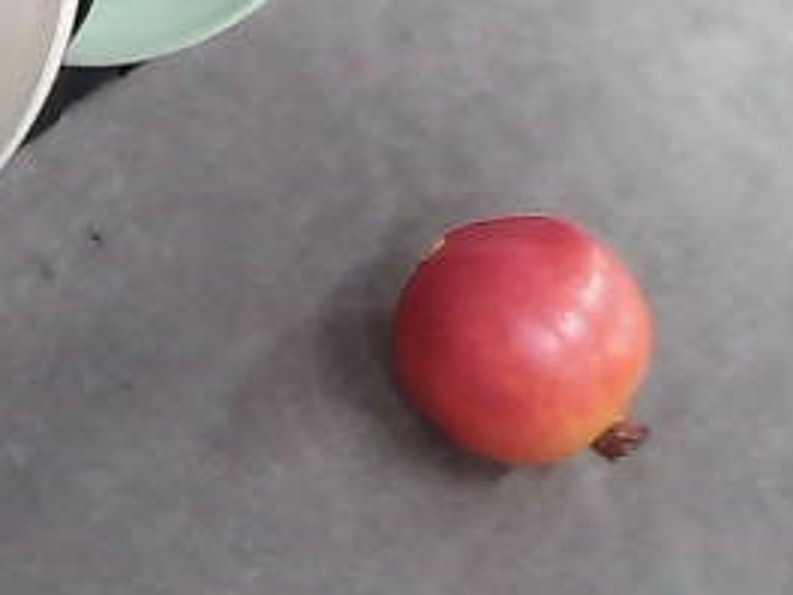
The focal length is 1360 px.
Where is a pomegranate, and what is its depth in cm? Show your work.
Position in the image: (524, 341)
Edges: (394, 341), (653, 341)
Size in pixels = 653 - 394 = 259 px
True size ~ 8.3 cm
Distance = focal length * true size / size in pixels = 1360 * 8.3 / 259 = 43.6 cm
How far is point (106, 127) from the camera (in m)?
0.488
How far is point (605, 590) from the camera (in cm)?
43.9
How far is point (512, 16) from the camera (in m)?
0.637
